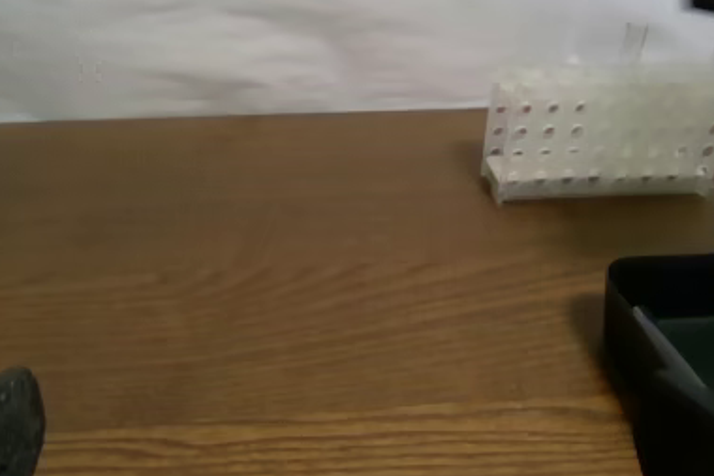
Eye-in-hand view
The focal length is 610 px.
Q: How far must the fingertips go to be at the rack at (607, 140)? Use a full sentence.
A: Right now, the rack at (607, 140) is 17.0 inches from the gripper tips.
